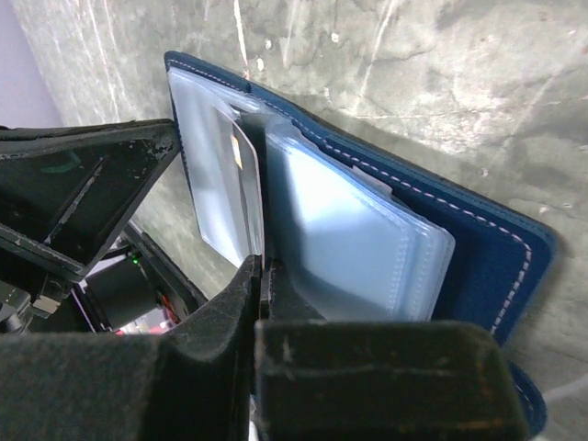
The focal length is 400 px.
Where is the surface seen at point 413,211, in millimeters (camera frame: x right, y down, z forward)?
(28, -2, 96)

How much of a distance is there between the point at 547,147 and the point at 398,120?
3.3 centimetres

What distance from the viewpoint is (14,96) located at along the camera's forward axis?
20.20 inches

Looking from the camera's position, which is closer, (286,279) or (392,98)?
(392,98)

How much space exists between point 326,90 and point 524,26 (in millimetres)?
52

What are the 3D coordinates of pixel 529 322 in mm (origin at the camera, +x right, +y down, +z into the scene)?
(53, 23, 90)

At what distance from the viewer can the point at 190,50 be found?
0.16 m

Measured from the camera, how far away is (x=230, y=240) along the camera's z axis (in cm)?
19.5

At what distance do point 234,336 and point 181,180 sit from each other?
7.08 inches

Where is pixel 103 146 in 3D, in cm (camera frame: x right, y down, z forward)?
(-8.8, -3.4, 18.0)

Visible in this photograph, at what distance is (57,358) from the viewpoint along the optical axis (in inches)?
1.24

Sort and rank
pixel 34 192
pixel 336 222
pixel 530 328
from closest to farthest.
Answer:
1. pixel 530 328
2. pixel 336 222
3. pixel 34 192

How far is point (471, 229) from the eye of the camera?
8.8 centimetres

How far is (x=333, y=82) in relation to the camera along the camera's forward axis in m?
0.11

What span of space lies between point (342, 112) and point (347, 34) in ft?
0.07

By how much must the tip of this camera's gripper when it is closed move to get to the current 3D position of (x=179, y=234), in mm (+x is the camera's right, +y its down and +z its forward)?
(-78, -7, 154)

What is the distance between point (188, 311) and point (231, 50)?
257mm

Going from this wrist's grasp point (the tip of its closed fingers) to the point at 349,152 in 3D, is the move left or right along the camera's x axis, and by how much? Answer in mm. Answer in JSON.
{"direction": "right", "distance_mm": 25}

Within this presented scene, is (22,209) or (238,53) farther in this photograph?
(22,209)

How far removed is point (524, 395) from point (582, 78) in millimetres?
74

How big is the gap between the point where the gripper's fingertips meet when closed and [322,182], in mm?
51

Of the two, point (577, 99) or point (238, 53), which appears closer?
point (577, 99)

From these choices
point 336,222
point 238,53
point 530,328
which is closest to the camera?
point 530,328

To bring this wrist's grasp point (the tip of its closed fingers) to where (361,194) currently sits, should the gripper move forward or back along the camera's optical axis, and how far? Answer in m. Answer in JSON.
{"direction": "back", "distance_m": 0.049}

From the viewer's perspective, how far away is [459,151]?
0.09 meters

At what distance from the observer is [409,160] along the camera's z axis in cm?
9.8

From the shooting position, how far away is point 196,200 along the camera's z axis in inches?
8.33
